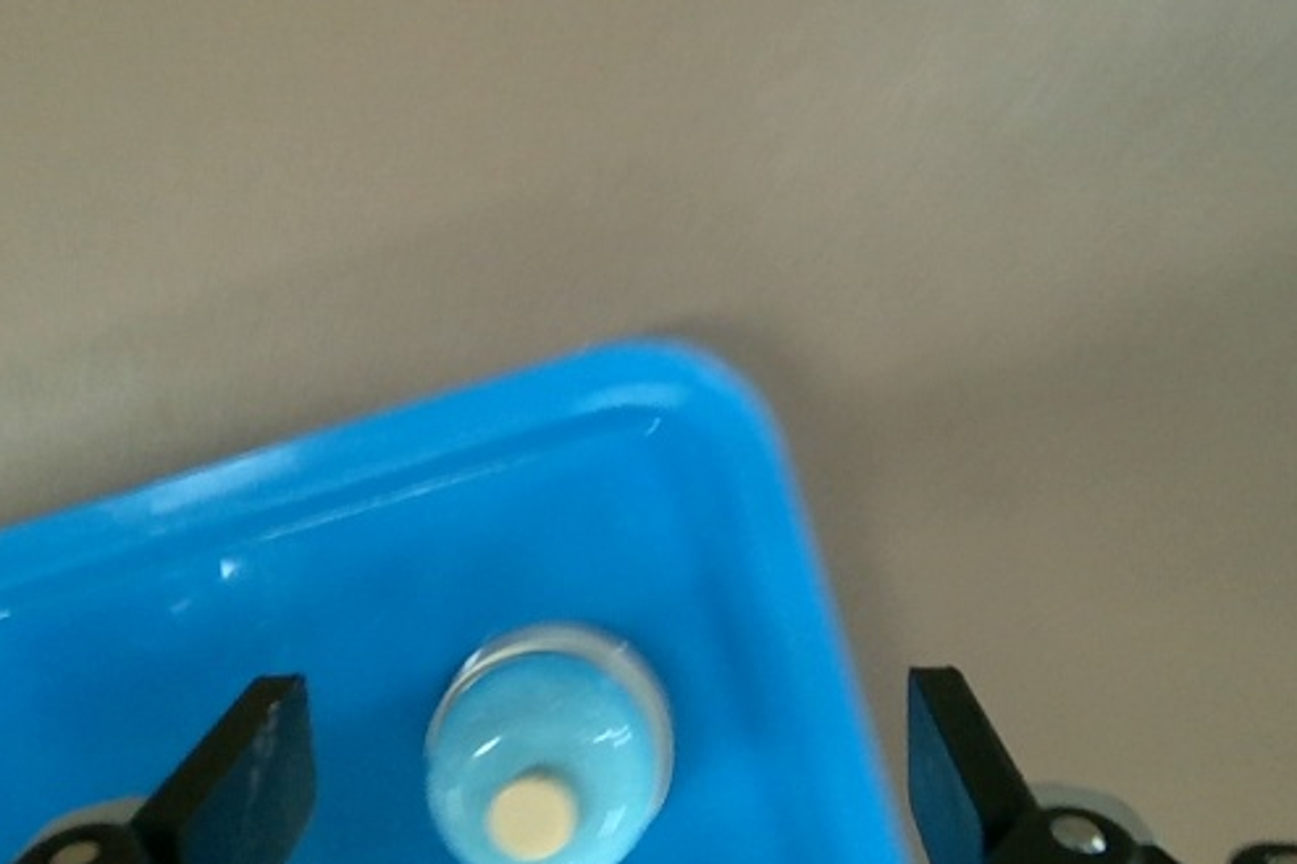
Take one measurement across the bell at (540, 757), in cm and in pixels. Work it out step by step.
Physical span ≈ 6.3 cm
Endpoints: (426, 757), (673, 757)
Apparent span = 673 − 426 = 247 px
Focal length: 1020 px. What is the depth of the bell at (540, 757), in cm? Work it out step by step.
Depth = focal length × physical span / apparent span = 1020 × 6.3 / 247 = 26.0 cm
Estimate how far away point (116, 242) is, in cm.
28.0
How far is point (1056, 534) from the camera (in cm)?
28.4
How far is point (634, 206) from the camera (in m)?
0.280
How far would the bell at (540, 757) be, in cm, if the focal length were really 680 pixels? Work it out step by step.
Depth = focal length × physical span / apparent span = 680 × 6.3 / 247 = 17.3 cm
